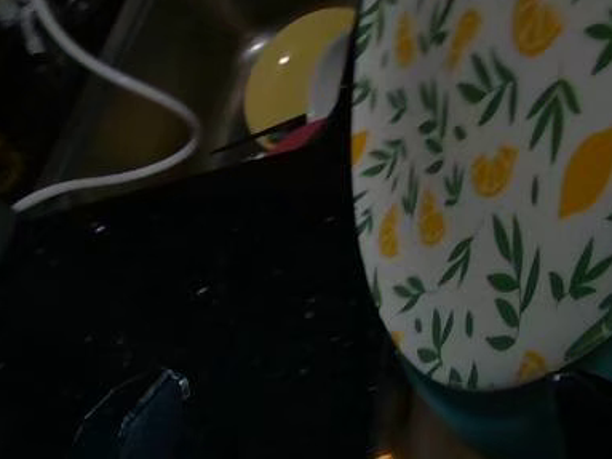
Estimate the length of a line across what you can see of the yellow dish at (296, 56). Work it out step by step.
Real size ≈ 19.1 cm
Opposite edges: (256, 132), (322, 10)
Size in pixels = √((322 − 256)² + (132 − 10)²) = 139 px
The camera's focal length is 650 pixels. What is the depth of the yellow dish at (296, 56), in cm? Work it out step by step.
Depth = focal length × real size / size in pixels = 650 × 19.1 / 139 = 89.3 cm
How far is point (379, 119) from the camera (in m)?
0.241
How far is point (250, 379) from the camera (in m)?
0.387
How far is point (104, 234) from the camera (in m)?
0.560
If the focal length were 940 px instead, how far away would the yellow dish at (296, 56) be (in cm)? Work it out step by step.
Depth = focal length × real size / size in pixels = 940 × 19.1 / 139 = 129.2 cm
